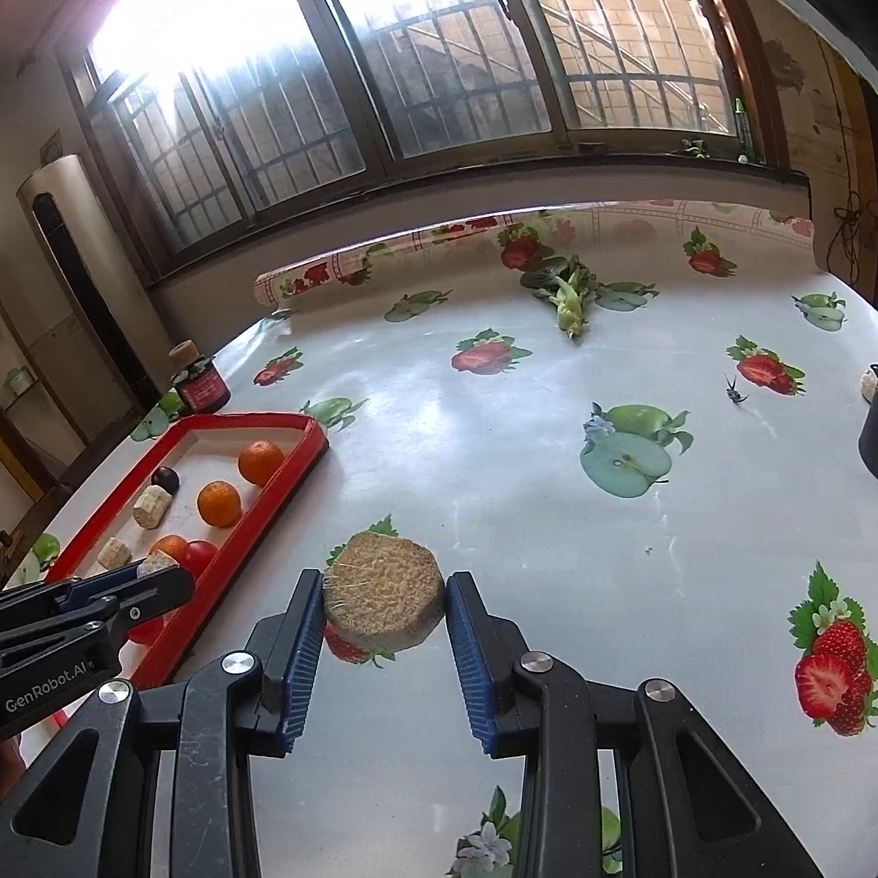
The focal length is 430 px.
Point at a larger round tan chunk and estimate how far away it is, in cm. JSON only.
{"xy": [381, 593], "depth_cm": 11.6}
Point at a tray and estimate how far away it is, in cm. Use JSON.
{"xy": [262, 497], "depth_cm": 27.9}
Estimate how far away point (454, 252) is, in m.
0.53
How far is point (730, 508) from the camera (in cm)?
18.3
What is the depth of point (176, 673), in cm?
22.5
